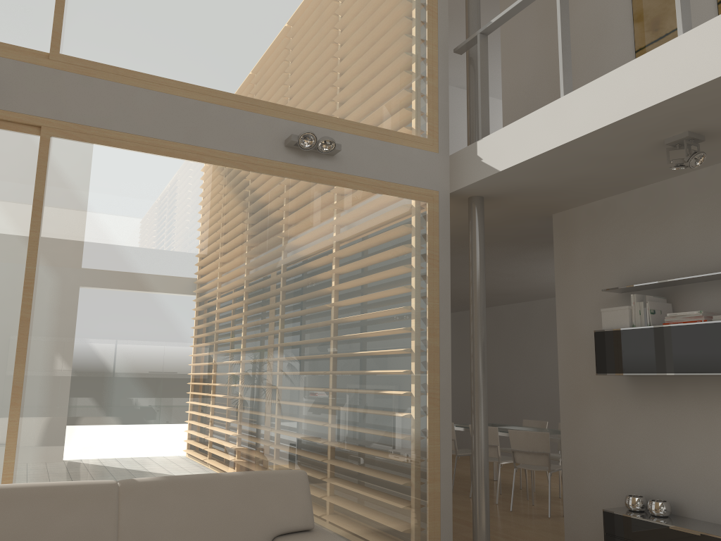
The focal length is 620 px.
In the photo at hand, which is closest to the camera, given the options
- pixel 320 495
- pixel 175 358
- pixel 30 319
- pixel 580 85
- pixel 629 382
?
pixel 30 319

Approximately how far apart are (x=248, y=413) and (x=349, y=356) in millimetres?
773

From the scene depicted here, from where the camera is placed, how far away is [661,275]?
431 centimetres

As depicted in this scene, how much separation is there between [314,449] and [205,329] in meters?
1.03

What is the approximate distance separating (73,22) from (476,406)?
142 inches

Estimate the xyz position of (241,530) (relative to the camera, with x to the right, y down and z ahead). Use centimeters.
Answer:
(-53, 116, 278)

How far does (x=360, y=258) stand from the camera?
430 centimetres

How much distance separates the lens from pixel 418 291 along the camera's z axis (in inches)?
177

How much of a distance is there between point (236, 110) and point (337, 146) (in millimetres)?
698

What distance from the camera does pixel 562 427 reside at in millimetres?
4975

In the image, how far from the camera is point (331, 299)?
4.16 meters

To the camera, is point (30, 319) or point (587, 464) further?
point (587, 464)

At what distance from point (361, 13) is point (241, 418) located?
3.01 meters

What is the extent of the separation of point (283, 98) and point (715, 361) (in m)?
3.13

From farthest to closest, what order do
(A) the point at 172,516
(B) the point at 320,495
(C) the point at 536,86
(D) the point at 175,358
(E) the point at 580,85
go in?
(C) the point at 536,86, (E) the point at 580,85, (B) the point at 320,495, (D) the point at 175,358, (A) the point at 172,516

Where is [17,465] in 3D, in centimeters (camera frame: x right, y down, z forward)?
(-175, 99, 319)

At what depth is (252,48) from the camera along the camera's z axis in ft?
13.6

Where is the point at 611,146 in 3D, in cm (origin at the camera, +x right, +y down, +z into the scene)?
(152, -75, 378)

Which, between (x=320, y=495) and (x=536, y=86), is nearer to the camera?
(x=320, y=495)

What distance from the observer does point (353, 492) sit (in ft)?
13.2

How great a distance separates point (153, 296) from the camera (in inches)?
143

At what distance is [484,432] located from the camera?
4.50 metres
